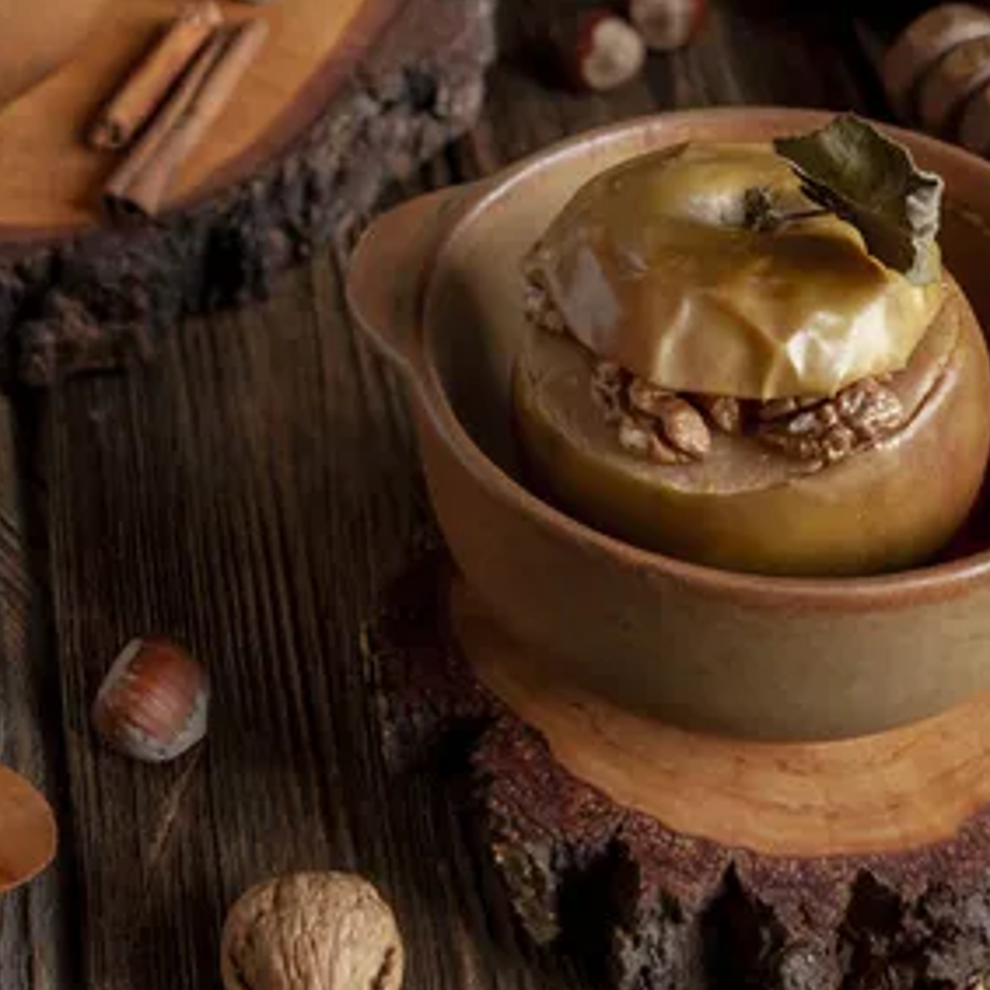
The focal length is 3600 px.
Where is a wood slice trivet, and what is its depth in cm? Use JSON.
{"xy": [26, 166], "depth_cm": 85.5}
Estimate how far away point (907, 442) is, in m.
0.681
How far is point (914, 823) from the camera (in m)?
0.698
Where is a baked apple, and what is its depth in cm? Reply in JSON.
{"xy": [746, 372], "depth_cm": 66.6}
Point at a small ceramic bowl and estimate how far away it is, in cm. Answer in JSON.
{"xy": [795, 634], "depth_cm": 66.0}
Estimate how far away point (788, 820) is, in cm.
69.9
